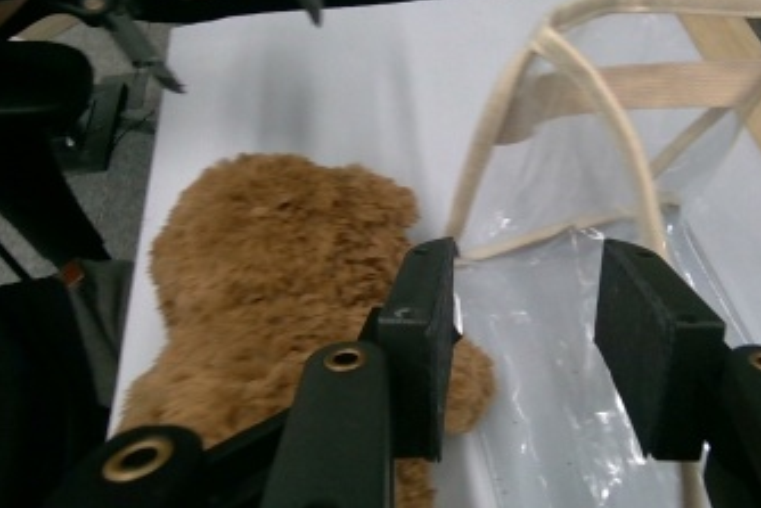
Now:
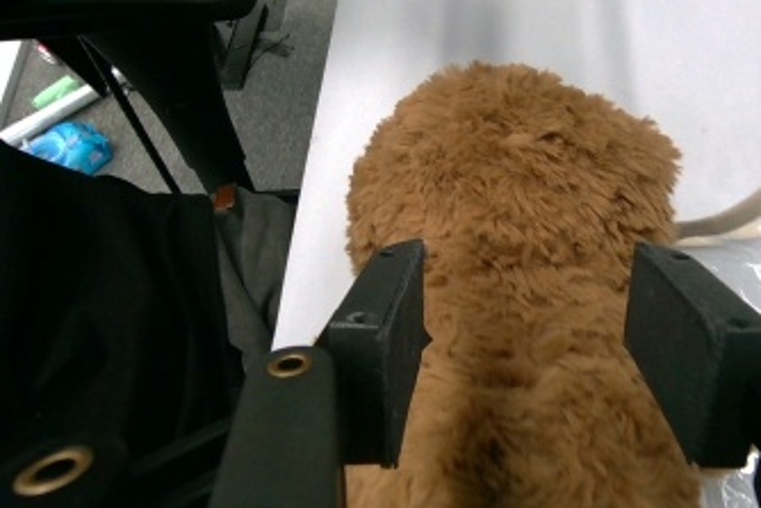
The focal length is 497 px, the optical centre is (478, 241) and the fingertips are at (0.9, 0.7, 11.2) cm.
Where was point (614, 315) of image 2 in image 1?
[335, 322]
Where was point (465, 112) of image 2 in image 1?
[220, 196]
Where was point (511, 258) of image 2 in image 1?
[258, 294]
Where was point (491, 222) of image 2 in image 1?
[242, 271]
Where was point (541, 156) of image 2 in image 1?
[275, 220]
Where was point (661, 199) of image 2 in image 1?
[390, 236]
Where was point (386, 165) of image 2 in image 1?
[170, 240]
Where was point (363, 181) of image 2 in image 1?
[159, 253]
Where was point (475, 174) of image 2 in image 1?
[225, 240]
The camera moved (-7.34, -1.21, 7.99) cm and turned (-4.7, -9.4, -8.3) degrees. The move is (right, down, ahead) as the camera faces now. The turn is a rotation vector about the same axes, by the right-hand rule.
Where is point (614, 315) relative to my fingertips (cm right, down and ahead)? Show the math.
Match in image 1: (335, 322)
Lens distortion: small
Without the rotation = (335, 322) rotated by (4.7, 9.4, 8.3) degrees = (414, 264)
Parallax in x = 414 - 614 = -200 px
Pixels from centre = 414 - 478 = -64 px
Depth = (focal length * move right - pixels from centre * move ahead) / parallax = (497 * (-7.34) - (-64) * 7.99) / (-200) = (-3647.98 - (-511.36)) / (-200) = -3136.62 / (-200) = 15.7 cm
Right of the camera = (x - centre x) * depth / focal length = (614 - 478) * 15.7 / 497 = 4.3 cm
Down from the camera = (y - centre y) * depth / focal length = (315 - 241) * 15.7 / 497 = 2.3 cm
From the fingertips = (right, down, depth) - fingertips = (4.3, 2.3, 15.7) - (0.9, 0.7, 11.2) = (3.4, 1.6, 4.5) cm
Would the fingertips close on that exact spot? no
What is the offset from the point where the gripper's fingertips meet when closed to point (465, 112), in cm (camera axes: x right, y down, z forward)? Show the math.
Match in image 1: (220, 196)
Lens distortion: small
Without the rotation = (220, 196) rotated by (4.7, 9.4, 8.3) degrees = (325, 130)
Parallax in x = 325 - 465 = -140 px
Pixels from centre = 325 - 478 = -153 px
Depth = (focal length * move right - pixels from centre * move ahead) / parallax = (497 * (-7.34) - (-153) * 7.99) / (-140) = (-3647.98 - (-1222.47)) / (-140) = -2425.51 / (-140) = 17.3 cm
Right of the camera = (x - centre x) * depth / focal length = (465 - 478) * 17.3 / 497 = -0.5 cm
Down from the camera = (y - centre y) * depth / focal length = (112 - 241) * 17.3 / 497 = -4.5 cm
From the fingertips = (right, down, depth) - fingertips = (-0.5, -4.5, 17.3) - (0.9, 0.7, 11.2) = (-1.4, -5.2, 6.1) cm
Would the fingertips close on that exact spot? no
